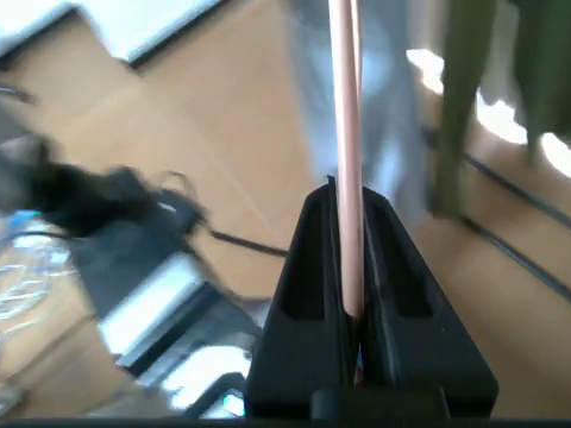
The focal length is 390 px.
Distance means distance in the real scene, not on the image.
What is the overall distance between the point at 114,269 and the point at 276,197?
0.842m

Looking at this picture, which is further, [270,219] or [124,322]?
[270,219]

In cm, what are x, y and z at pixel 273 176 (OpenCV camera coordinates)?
(-4.1, -13.0, 136.6)

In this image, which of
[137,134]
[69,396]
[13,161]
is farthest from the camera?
[137,134]

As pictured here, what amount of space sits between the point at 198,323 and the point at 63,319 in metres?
1.171

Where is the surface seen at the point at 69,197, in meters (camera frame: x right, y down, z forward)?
(-0.263, -0.020, 0.495)

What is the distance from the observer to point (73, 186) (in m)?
0.499

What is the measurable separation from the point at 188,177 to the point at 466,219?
1.014m

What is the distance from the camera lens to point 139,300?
0.478 m

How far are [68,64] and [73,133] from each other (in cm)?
55.7

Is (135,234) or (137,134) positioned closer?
(135,234)

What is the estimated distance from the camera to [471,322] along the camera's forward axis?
90.0 cm

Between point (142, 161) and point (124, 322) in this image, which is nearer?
point (124, 322)

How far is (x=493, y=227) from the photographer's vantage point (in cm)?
95.9

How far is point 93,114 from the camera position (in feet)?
6.413

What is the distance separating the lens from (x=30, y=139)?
1.411ft

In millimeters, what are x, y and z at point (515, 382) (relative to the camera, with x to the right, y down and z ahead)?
(509, 373, 812)

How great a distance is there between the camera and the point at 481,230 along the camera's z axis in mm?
969

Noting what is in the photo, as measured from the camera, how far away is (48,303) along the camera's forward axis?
57.35 inches

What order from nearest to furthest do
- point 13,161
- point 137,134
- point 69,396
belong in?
1. point 13,161
2. point 69,396
3. point 137,134

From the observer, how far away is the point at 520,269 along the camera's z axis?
0.899m

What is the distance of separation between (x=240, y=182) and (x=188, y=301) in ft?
3.203

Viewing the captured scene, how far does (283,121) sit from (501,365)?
1.042 meters
